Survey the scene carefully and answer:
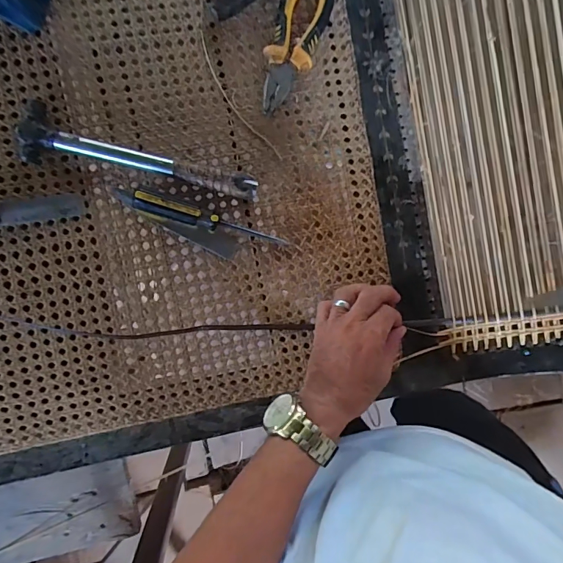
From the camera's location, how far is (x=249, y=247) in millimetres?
457

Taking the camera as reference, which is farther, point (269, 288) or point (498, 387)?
point (498, 387)

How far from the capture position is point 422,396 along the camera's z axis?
2.548 feet

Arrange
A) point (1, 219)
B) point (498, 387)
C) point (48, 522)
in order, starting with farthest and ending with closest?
1. point (498, 387)
2. point (48, 522)
3. point (1, 219)

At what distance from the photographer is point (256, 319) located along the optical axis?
45.9 cm

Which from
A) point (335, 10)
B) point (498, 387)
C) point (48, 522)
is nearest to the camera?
point (335, 10)

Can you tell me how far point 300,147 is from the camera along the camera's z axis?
18.24 inches

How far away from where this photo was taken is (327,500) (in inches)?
14.89

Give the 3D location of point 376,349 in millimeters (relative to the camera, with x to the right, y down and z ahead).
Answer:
(93, 66, 406)

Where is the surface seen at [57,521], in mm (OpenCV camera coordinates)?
(-289, 310, 539)

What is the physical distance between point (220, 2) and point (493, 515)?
513mm

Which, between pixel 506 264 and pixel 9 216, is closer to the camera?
pixel 9 216

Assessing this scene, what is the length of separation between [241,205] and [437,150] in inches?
9.18

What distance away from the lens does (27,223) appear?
42.4 cm

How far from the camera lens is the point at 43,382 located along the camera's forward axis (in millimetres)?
432

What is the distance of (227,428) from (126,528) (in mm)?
231

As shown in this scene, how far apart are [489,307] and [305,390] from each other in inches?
9.39

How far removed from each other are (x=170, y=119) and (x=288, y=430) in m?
0.34

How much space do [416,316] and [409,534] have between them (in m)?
0.25

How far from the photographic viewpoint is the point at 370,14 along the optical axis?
0.47 meters

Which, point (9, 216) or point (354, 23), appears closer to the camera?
point (9, 216)

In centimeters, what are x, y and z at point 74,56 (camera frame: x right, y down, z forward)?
(-21.4, -23.3, 43.3)

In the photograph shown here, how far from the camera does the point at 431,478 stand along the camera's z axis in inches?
14.07
